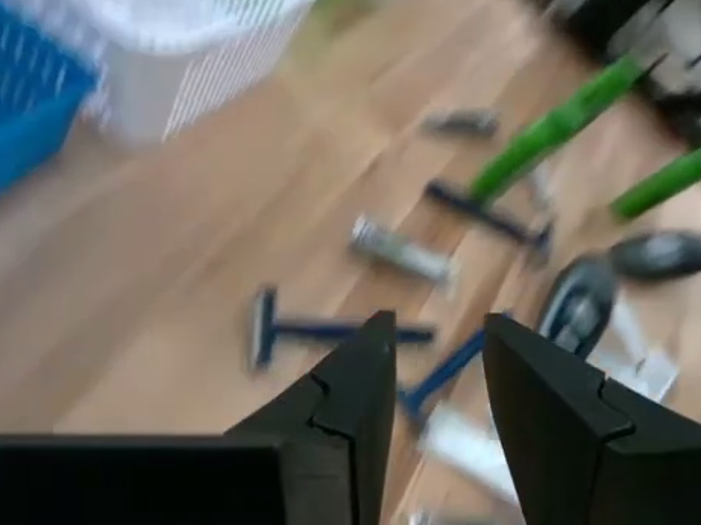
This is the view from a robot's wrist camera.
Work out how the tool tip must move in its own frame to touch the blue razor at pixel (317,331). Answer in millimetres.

The gripper should go 54 millimeters left, 78 millimeters down and 146 millimeters forward.

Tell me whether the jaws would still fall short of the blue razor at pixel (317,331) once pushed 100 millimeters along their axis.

yes

